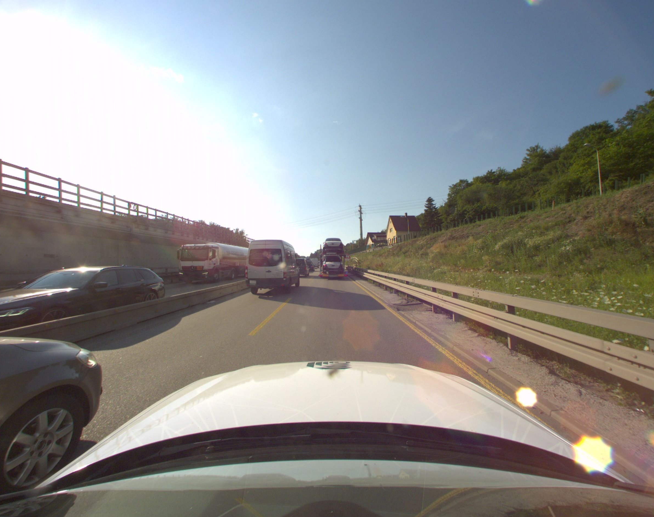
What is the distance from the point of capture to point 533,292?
8.96 metres

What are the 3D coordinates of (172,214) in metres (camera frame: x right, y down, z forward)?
(-15.24, -4.26, 26.08)

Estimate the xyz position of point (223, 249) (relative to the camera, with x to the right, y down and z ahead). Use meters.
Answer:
(-9.13, -0.74, 23.16)

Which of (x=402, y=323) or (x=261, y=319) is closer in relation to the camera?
(x=402, y=323)

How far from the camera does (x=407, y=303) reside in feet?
31.0

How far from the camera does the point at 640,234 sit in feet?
41.0

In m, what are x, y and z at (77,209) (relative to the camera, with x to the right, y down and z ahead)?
(-15.36, -2.98, 16.17)

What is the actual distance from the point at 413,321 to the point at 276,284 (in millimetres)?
6750

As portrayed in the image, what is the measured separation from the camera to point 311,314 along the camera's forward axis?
7789 millimetres

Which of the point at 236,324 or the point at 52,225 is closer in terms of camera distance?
the point at 236,324

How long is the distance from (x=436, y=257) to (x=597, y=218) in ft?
43.0

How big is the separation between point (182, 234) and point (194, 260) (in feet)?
32.6

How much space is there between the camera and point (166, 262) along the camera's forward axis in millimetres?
26825

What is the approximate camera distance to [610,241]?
43.1 feet

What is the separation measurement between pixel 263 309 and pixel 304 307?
1.38 metres

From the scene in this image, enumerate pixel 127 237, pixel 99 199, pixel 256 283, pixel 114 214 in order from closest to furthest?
pixel 256 283 → pixel 99 199 → pixel 114 214 → pixel 127 237

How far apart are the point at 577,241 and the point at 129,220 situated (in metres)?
29.8

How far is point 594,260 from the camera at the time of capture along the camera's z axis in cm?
1201

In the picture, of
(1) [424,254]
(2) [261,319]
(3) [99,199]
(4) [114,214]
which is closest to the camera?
(2) [261,319]

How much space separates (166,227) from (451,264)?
26431 mm

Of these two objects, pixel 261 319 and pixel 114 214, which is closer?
pixel 261 319

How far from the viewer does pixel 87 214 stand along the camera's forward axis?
1698 centimetres

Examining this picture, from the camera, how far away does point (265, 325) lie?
21.7 feet
